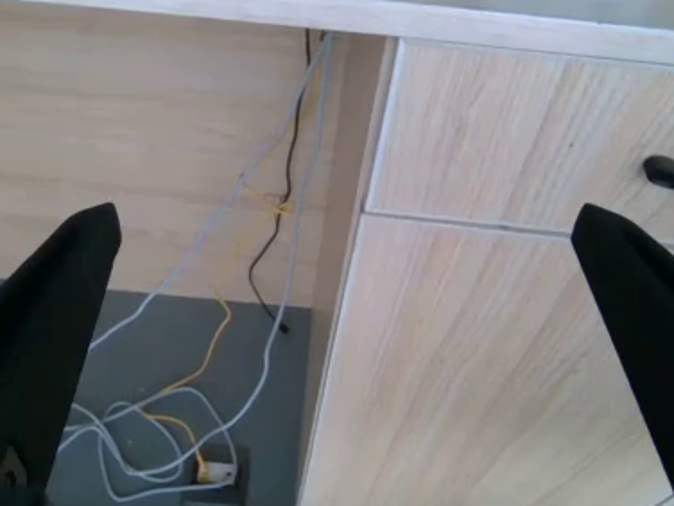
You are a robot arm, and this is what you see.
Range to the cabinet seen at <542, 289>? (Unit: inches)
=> 17.3
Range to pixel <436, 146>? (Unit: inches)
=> 13.5
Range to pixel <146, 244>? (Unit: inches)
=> 46.6
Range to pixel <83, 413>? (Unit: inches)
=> 44.4
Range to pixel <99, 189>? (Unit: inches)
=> 42.5
